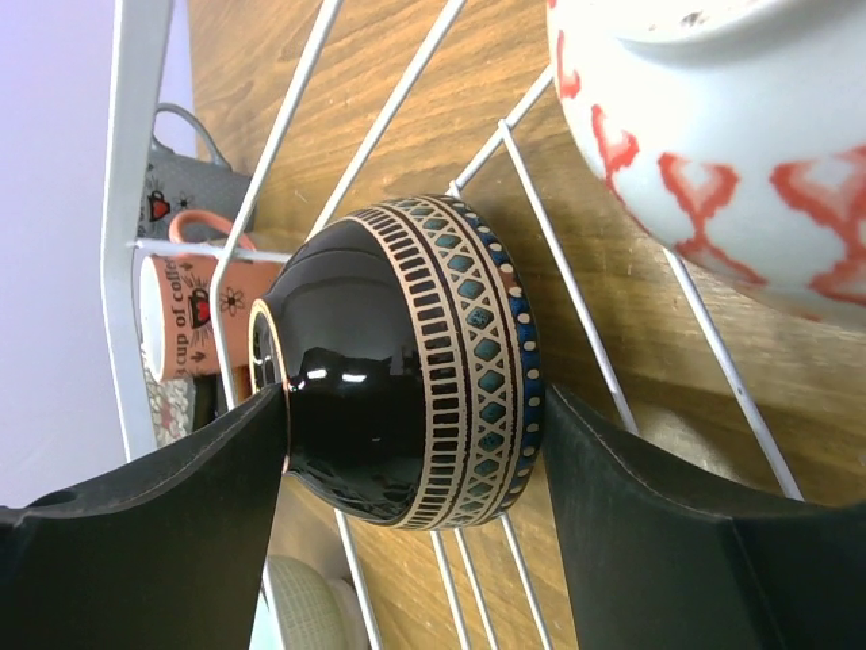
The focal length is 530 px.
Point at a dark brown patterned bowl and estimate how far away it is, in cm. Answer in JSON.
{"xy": [395, 325], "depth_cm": 12.9}
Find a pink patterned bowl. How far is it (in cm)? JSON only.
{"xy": [717, 118], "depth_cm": 6.1}
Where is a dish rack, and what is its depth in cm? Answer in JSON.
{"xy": [142, 20], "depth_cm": 11.4}
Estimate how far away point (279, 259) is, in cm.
21.1
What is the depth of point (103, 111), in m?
0.519
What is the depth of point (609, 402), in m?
0.161
